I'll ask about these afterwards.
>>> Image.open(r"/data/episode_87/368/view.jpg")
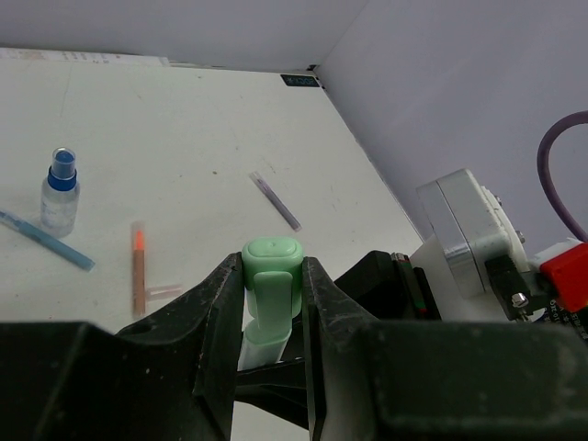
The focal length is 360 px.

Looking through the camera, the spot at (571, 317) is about 0.17 m away.
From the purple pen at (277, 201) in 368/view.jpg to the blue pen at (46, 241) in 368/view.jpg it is 0.32 m.
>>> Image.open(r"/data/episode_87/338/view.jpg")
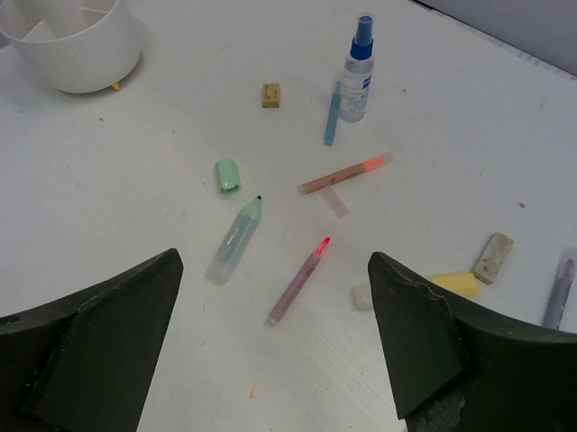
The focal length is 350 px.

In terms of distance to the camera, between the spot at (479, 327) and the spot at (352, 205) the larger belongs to the spot at (352, 205).
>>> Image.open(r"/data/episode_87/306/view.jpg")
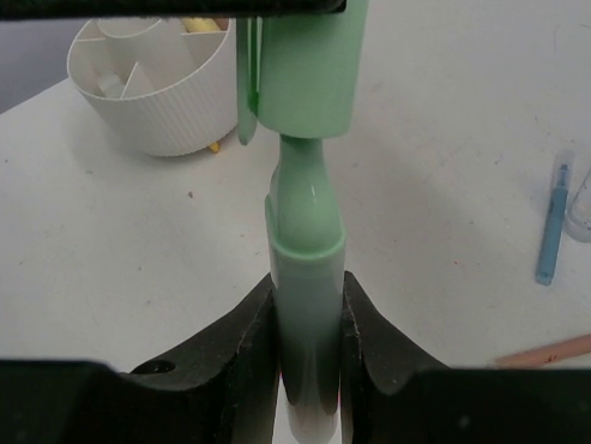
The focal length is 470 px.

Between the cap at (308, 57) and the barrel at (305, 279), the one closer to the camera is the cap.
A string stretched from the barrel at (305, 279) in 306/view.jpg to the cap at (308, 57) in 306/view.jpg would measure 0.05 m.
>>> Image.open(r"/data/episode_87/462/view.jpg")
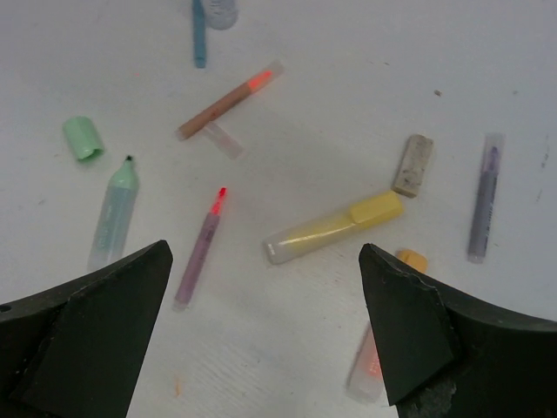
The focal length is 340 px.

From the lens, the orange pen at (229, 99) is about 0.31 m away.
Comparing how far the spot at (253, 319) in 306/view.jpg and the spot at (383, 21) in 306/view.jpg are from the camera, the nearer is the spot at (253, 319) in 306/view.jpg.
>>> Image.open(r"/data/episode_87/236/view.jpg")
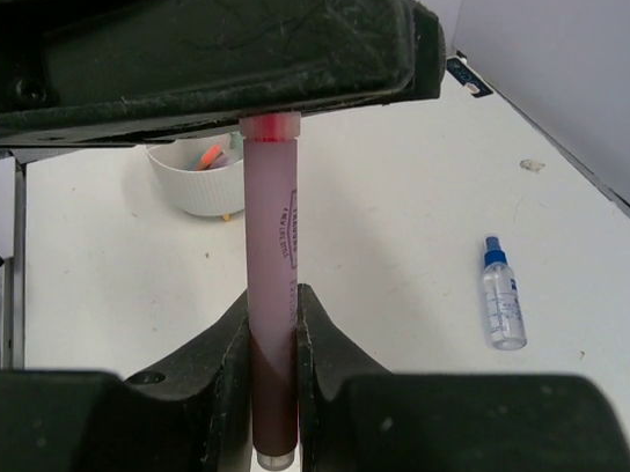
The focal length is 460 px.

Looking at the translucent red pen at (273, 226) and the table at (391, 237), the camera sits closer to the translucent red pen.
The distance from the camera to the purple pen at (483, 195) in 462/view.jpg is 0.29 m.
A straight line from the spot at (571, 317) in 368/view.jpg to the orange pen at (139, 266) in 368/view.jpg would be 0.39 m long.
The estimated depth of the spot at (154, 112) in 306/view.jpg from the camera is 0.39 m.
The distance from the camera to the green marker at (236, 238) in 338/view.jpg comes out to 0.37 m.
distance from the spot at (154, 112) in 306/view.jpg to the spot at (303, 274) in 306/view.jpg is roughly 0.33 m
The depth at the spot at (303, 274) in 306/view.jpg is 0.09 m.
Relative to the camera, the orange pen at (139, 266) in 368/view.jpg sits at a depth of 0.42 m.
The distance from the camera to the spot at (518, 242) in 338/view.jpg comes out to 0.37 m.
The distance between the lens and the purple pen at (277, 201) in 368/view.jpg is 0.58 m.
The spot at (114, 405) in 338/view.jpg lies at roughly 0.10 m from the camera.
